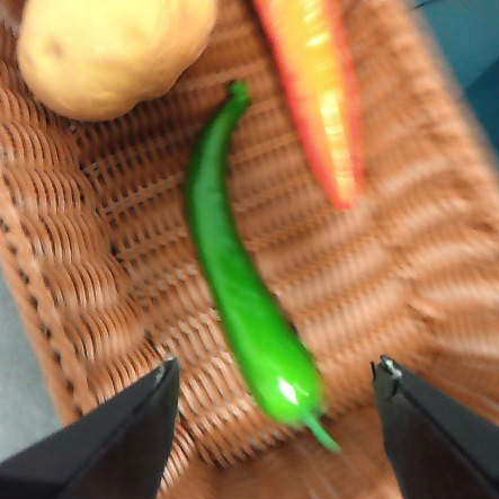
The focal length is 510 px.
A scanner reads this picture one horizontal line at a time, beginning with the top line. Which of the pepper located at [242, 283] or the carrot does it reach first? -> the carrot
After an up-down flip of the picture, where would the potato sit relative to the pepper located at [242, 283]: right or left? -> left
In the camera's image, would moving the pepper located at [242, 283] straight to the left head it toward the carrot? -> no
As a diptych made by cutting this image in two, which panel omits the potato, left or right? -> right
